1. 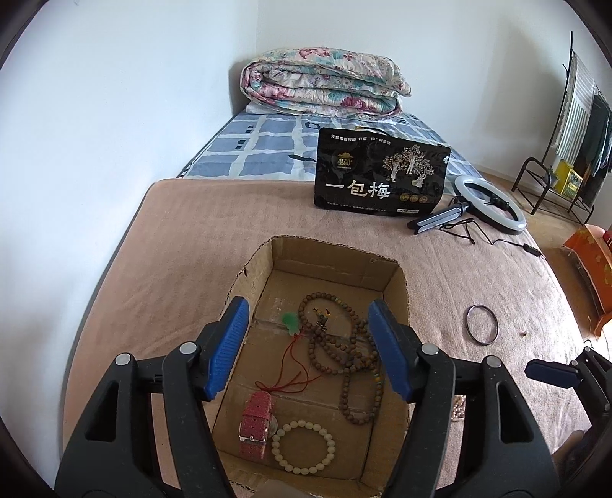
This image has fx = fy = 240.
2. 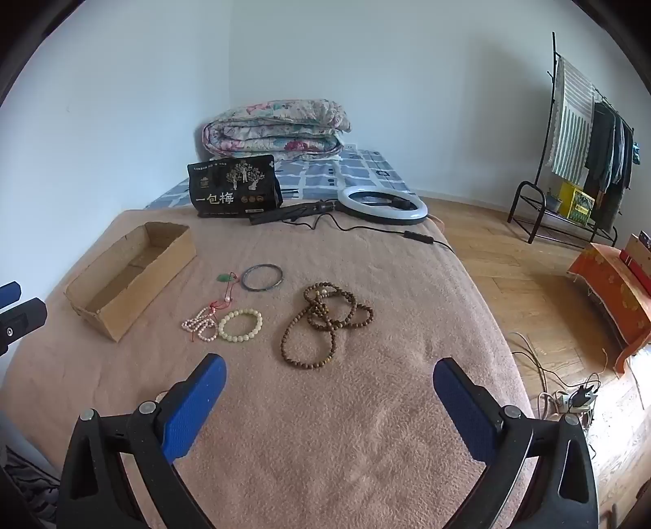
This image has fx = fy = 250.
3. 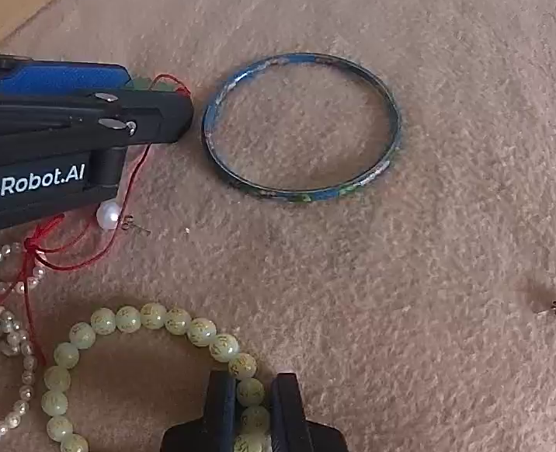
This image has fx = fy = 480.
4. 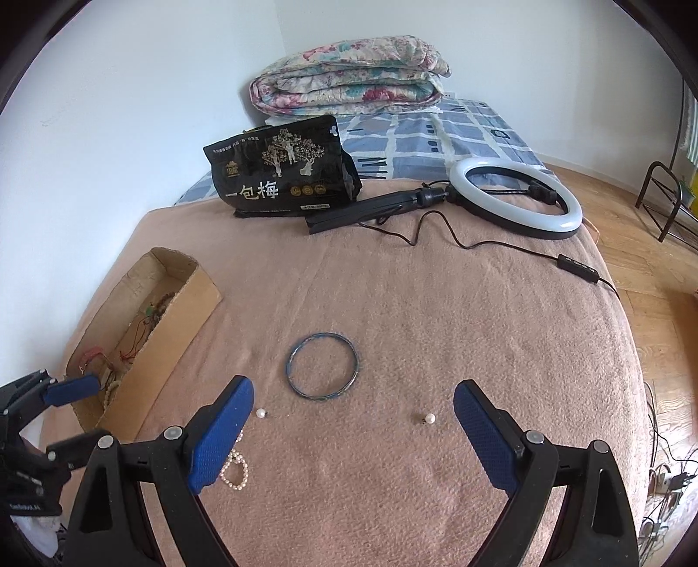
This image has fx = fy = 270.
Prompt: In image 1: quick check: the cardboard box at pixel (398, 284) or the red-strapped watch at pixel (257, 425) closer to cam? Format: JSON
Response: {"result": "red-strapped watch"}

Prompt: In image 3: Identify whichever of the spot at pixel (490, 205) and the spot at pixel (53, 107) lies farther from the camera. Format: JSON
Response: {"result": "spot at pixel (490, 205)"}

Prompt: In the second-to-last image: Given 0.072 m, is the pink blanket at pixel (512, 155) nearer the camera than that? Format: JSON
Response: {"result": false}

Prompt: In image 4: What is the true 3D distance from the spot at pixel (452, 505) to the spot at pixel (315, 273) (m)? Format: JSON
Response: {"result_m": 0.286}

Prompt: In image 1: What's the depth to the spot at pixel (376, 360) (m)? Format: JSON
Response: {"result_m": 0.228}

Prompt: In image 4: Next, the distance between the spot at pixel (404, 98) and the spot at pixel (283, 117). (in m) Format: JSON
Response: {"result_m": 0.471}

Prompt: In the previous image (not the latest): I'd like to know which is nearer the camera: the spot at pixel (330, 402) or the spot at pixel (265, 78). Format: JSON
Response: {"result": "spot at pixel (330, 402)"}

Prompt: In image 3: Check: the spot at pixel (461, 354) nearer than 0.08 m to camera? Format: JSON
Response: {"result": false}

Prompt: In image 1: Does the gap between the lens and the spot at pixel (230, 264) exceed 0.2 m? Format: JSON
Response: {"result": true}

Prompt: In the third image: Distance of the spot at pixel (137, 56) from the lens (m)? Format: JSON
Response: {"result_m": 0.193}

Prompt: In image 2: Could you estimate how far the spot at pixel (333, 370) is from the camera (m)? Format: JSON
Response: {"result_m": 0.284}

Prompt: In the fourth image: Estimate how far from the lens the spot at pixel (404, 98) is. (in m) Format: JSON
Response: {"result_m": 0.746}

